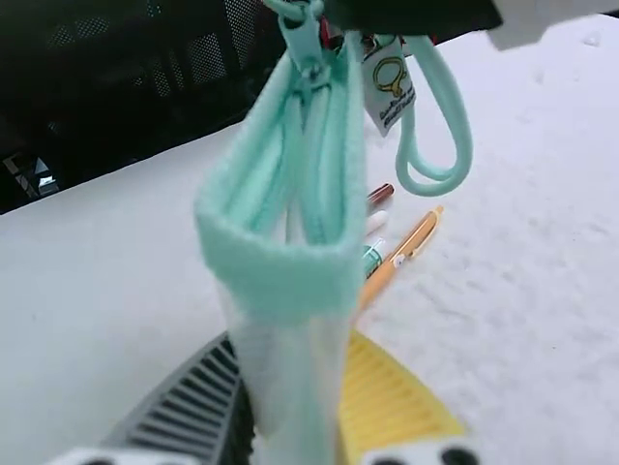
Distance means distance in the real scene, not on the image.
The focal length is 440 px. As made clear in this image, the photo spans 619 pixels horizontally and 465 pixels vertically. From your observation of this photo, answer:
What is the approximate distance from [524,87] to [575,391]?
36.8 cm

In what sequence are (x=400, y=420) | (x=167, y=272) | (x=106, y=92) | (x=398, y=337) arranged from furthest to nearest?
(x=106, y=92)
(x=167, y=272)
(x=398, y=337)
(x=400, y=420)

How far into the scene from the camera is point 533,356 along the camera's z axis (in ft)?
0.88

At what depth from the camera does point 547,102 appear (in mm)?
469

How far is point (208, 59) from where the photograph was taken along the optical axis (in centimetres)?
65.6

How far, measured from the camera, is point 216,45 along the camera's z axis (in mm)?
642

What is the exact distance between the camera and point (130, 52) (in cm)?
58.4

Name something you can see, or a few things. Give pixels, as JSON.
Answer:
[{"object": "pouch", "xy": [280, 252]}]

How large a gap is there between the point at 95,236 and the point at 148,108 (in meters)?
0.31

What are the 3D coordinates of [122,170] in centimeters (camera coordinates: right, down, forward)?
(-21.0, -7.2, 49.4)

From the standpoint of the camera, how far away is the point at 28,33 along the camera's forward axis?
47.3 cm

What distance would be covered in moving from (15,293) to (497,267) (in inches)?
15.48

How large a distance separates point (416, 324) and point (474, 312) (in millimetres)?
40

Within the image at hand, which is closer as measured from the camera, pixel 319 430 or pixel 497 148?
pixel 319 430

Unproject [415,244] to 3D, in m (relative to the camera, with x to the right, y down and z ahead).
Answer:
(0.085, 0.008, 0.345)

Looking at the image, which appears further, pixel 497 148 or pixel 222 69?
pixel 222 69

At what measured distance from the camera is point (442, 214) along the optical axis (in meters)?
0.37

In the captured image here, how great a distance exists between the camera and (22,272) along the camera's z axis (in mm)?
393
